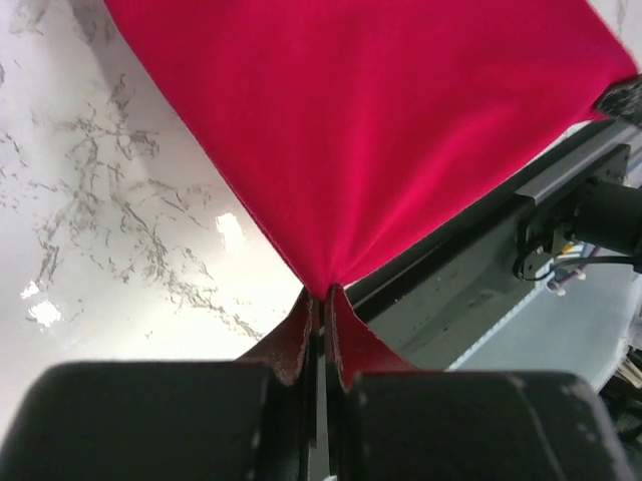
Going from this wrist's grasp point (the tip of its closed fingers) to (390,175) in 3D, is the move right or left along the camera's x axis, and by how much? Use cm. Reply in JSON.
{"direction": "right", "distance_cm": 2.9}

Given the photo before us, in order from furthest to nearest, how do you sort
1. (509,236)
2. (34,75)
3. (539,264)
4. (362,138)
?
(539,264)
(509,236)
(362,138)
(34,75)

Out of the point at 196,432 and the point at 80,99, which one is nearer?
the point at 196,432

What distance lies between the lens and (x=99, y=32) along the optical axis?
0.438ft

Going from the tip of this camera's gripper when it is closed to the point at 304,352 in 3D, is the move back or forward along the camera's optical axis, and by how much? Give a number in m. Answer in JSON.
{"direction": "back", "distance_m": 0.067}

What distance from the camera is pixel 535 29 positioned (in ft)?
0.644

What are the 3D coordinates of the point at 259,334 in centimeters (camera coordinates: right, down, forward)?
(-3.8, 5.2, 22.2)

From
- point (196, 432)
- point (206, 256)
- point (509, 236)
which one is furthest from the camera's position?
point (509, 236)

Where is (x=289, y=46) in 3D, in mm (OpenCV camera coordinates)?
(-15, -78, 156)

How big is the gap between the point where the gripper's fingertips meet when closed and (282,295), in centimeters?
7.7

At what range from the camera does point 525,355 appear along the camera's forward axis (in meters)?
0.468

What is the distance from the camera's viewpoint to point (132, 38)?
0.443 ft

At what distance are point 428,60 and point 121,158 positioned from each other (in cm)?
14.0

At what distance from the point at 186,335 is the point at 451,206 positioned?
143 mm

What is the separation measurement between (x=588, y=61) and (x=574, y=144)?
0.222 metres

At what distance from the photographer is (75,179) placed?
0.144 metres

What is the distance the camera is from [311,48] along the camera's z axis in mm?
160

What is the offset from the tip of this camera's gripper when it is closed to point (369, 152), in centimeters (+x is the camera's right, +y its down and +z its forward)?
(2.0, -5.6, 1.5)

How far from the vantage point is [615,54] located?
199mm

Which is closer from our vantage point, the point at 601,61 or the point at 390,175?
the point at 390,175

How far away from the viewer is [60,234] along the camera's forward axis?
0.147m

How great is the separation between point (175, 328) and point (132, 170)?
0.078m

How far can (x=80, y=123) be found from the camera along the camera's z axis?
139 millimetres

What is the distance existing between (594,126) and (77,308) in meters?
0.468

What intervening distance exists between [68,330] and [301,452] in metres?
0.140

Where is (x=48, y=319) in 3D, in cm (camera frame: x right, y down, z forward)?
(-11.1, 3.1, 15.5)

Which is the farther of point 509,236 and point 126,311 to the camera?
point 509,236
